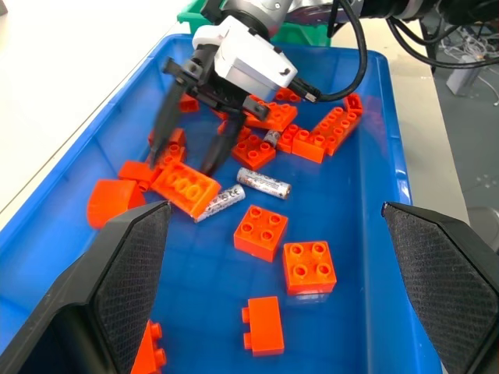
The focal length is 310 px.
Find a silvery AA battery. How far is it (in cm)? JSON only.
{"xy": [253, 179], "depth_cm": 25.6}
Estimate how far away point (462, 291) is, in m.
0.06
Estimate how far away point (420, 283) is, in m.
0.08
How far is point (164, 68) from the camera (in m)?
0.22
